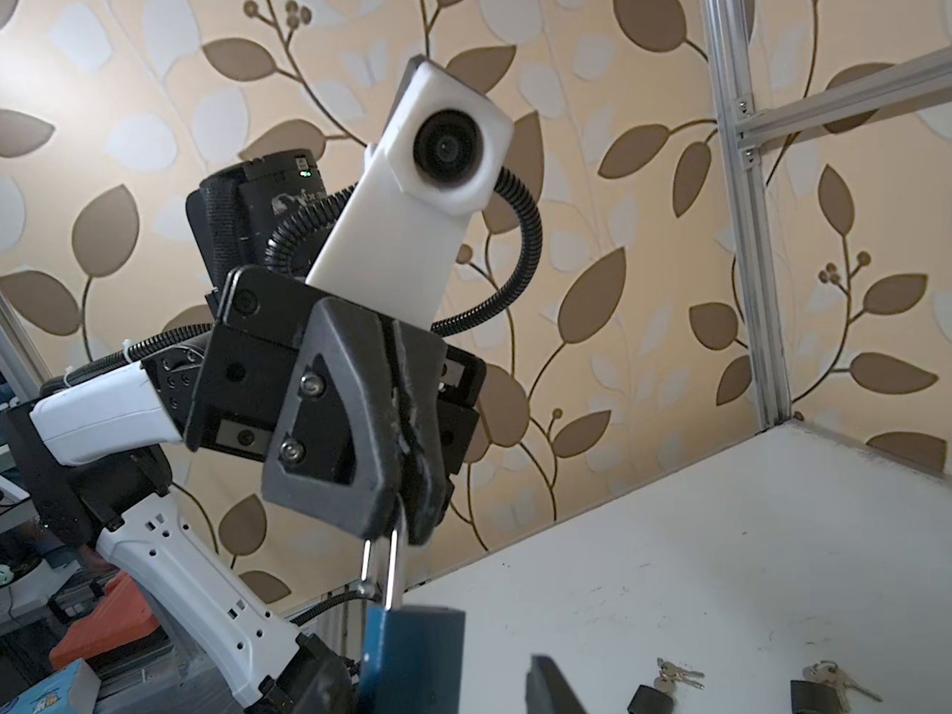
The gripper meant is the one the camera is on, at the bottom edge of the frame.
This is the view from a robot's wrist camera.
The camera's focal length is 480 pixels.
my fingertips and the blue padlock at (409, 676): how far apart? 0.6 cm away.
